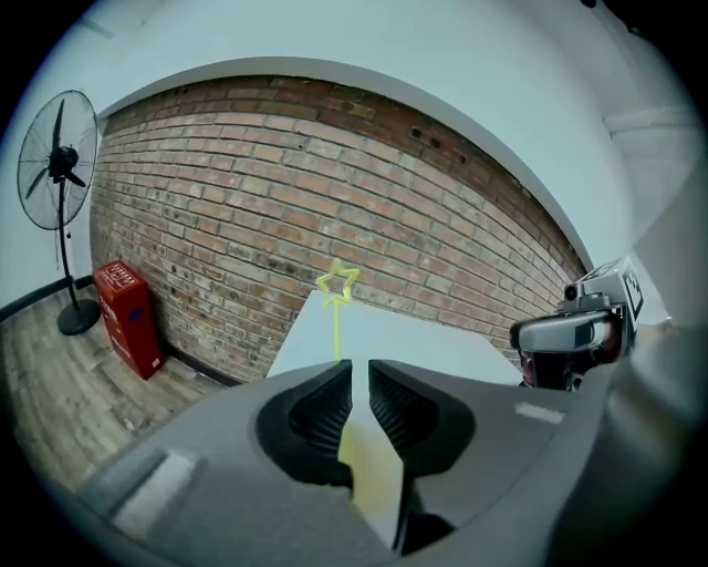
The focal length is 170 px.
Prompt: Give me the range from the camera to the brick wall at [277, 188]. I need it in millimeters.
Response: 471 mm

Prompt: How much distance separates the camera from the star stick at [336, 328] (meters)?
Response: 0.403 m

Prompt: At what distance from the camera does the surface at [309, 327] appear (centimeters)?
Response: 36.7 cm

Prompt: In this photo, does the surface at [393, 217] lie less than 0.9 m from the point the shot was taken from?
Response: yes

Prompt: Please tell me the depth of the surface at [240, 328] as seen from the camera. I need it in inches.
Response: 24.1 in

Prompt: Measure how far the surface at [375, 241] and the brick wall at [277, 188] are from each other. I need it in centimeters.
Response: 36.7 cm

